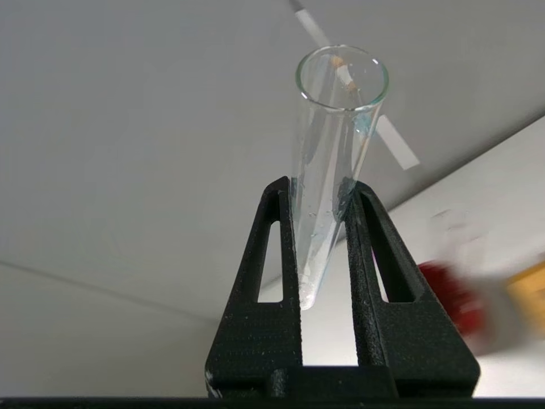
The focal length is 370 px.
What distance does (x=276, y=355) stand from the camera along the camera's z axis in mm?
71

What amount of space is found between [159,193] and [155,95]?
0.394 ft

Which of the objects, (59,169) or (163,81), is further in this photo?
(59,169)

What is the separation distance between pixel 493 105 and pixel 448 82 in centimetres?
8.0

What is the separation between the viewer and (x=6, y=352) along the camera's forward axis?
0.574 metres

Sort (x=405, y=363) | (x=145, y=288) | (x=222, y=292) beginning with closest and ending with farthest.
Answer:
1. (x=405, y=363)
2. (x=145, y=288)
3. (x=222, y=292)

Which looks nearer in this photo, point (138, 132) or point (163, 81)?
point (163, 81)

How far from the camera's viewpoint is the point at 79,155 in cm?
35.3

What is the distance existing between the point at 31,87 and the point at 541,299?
1.469ft

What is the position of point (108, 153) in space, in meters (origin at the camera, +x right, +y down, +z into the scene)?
(-0.158, -0.049, 0.359)

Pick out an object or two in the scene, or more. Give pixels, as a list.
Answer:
- emptied test tube [329,170]

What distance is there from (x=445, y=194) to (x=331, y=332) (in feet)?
0.777

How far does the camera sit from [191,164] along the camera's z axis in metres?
0.390

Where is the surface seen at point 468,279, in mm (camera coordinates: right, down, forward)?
(223, 85, 409)

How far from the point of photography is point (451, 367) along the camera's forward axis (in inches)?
2.59

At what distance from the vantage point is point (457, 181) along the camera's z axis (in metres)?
0.467

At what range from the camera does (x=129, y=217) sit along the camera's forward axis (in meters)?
0.427

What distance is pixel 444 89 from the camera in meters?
0.383
